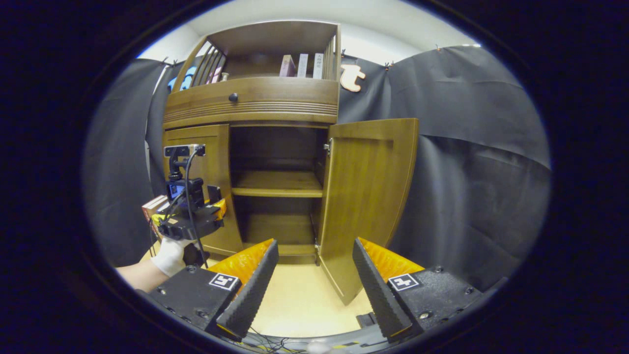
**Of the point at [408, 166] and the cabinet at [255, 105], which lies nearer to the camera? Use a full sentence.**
Between the point at [408, 166] and the cabinet at [255, 105], the lens is nearest to the point at [408, 166].

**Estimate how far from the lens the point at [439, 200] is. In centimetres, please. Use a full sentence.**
From where the picture was taken, the point at [439, 200] is about 61.0cm away.

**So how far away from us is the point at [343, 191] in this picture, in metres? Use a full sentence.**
The point at [343, 191] appears at a camera distance of 0.348m.

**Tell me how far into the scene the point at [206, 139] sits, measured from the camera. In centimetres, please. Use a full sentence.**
Along the camera's viewing axis, the point at [206, 139] is 35.9cm out.

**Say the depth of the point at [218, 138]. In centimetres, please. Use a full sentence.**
The camera sees the point at [218, 138] at a depth of 36.5cm.

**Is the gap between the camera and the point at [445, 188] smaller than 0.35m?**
no

